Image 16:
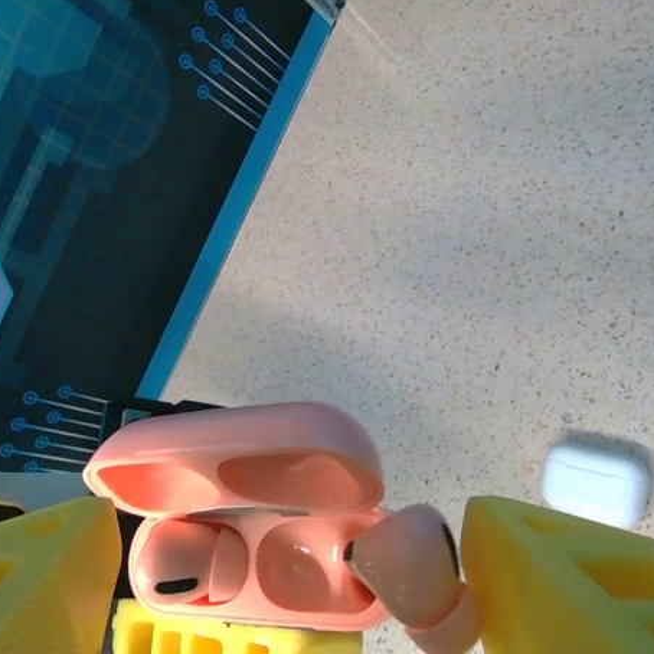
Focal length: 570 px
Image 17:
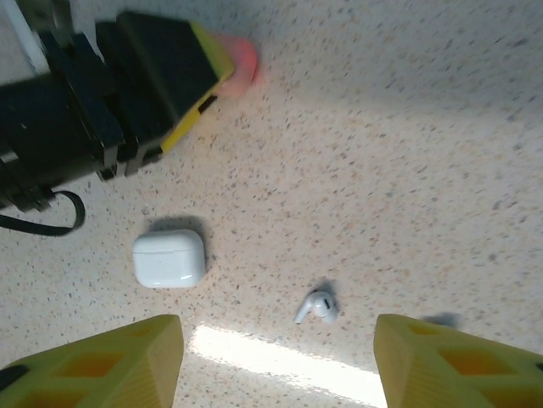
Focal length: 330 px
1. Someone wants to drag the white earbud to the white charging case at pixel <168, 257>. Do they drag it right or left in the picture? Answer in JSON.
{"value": "left"}
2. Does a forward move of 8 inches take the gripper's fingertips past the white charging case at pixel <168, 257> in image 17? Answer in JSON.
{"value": true}
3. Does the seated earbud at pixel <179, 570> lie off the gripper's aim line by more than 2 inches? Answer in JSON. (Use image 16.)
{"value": false}
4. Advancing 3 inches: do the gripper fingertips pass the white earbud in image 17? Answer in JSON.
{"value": false}
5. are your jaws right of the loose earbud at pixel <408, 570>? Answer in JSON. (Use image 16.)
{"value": false}
